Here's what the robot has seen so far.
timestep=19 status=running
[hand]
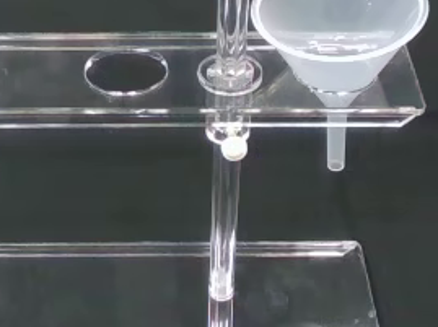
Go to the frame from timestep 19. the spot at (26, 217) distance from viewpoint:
71 cm.
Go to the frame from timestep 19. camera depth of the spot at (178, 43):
55 cm.
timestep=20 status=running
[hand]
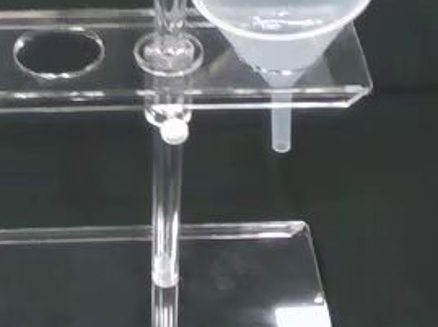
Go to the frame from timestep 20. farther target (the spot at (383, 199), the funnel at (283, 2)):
The spot at (383, 199).
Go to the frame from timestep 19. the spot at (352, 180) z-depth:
76 cm.
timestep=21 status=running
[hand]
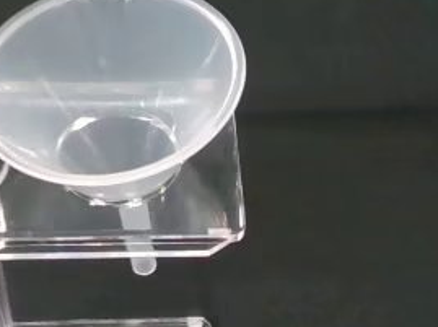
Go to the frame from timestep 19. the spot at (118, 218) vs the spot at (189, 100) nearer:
The spot at (189, 100).
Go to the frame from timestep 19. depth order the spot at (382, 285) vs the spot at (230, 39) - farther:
The spot at (382, 285).
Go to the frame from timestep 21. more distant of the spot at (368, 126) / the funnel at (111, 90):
The spot at (368, 126).
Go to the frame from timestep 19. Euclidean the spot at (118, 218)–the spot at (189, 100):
22 cm.
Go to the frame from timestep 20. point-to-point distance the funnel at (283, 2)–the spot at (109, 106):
11 cm.
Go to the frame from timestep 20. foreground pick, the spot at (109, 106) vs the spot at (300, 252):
The spot at (109, 106).
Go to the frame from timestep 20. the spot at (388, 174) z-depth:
72 cm.
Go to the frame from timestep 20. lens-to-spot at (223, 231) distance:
67 cm.
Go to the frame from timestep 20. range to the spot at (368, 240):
67 cm.
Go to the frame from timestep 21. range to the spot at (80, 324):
51 cm.
